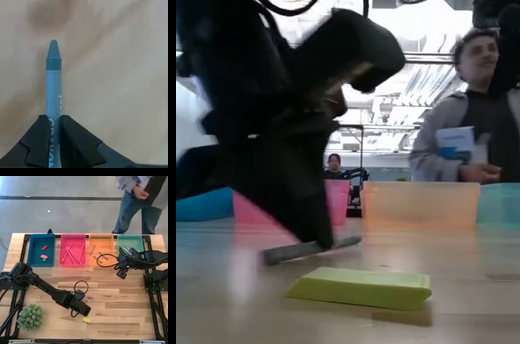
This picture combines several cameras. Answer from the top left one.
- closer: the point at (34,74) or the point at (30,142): point at (30,142)
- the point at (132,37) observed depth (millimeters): 146
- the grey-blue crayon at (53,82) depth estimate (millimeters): 106
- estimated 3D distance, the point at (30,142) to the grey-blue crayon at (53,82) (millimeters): 42
